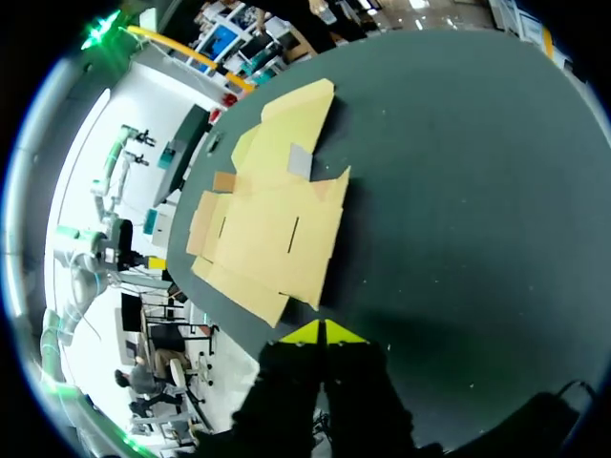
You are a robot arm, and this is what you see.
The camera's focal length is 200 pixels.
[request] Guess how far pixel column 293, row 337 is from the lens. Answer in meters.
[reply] I'd say 0.088 m.
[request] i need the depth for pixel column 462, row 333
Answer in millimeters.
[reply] Roughly 116 mm from the viewpoint.
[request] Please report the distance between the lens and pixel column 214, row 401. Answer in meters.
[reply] 1.538 m, roughly.
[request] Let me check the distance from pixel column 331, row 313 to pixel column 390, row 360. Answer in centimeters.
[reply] That's roughly 7.3 cm.
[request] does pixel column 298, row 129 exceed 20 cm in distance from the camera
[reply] yes
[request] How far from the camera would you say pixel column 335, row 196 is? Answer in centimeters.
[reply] Around 19.8 cm.
